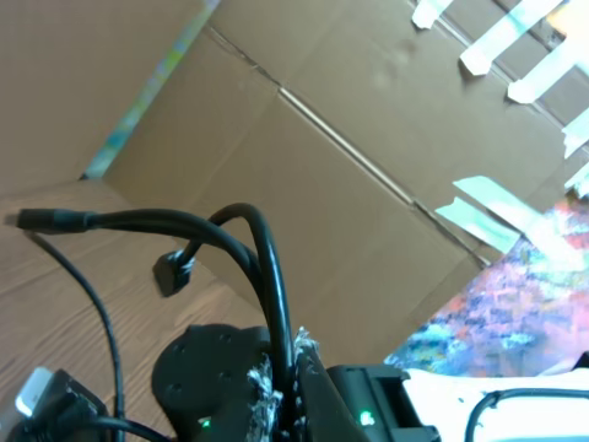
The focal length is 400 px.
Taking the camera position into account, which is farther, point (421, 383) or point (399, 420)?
point (421, 383)

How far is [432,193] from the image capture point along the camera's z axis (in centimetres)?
83.4

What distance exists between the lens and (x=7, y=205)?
0.684m

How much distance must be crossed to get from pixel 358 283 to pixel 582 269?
45.2cm

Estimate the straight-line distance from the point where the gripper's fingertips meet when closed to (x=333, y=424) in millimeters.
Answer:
38

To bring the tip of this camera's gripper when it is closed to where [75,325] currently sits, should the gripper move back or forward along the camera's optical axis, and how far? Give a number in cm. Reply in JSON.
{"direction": "forward", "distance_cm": 49.1}

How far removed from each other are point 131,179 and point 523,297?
0.921m

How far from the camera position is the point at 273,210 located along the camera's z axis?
2.984 feet

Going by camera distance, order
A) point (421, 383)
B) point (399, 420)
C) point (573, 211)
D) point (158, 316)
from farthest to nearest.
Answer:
1. point (573, 211)
2. point (158, 316)
3. point (421, 383)
4. point (399, 420)

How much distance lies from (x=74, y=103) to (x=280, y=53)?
0.407 meters

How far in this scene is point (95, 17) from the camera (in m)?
0.588

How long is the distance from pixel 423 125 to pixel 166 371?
73.1 cm

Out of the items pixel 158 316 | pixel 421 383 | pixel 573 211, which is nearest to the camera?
pixel 421 383

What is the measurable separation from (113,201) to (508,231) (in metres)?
0.873

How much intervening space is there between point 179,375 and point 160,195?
2.616 feet

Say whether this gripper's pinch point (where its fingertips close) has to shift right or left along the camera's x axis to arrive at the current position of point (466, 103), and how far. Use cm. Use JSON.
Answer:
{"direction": "right", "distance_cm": 33.8}

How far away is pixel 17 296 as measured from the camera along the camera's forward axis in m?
0.560

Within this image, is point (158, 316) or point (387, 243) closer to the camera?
point (158, 316)

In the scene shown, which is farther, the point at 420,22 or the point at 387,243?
the point at 387,243

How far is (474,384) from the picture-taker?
303mm

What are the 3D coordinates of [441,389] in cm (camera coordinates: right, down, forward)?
(10.7, 12.3, 29.0)

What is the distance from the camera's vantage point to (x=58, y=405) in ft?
0.698

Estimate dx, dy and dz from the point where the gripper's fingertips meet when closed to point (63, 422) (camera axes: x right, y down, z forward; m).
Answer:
(-0.122, 0.074, 0.115)

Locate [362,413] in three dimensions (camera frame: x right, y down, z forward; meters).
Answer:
(0.043, 0.121, 0.251)

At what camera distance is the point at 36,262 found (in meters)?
0.630

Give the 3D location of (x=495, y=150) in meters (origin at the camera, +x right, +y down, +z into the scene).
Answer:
(0.397, -0.140, 0.789)

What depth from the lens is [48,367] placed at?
0.509 meters
